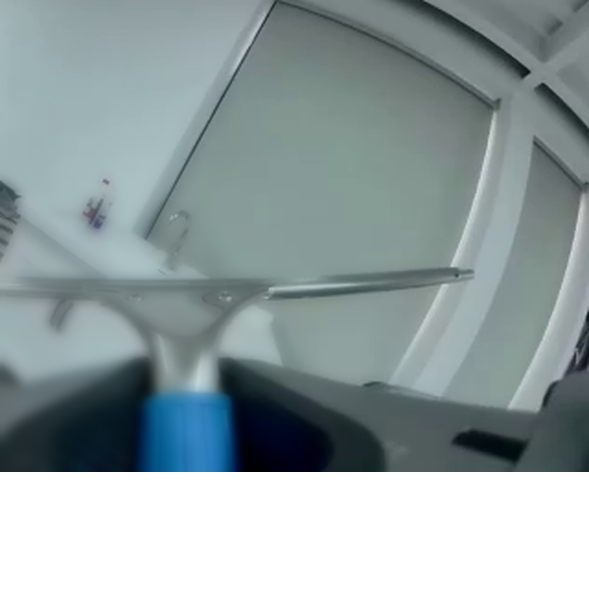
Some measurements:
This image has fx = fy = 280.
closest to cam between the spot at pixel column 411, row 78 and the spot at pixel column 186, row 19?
the spot at pixel column 186, row 19
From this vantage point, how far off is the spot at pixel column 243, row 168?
4.8 feet
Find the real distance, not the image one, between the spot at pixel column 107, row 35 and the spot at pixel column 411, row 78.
6.3 feet
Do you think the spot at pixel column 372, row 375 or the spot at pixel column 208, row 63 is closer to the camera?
the spot at pixel column 208, row 63
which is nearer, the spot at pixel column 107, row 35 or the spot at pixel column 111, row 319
the spot at pixel column 111, row 319
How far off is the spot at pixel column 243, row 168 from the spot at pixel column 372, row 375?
4.3 feet
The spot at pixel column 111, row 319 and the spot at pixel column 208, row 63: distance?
4.4 feet
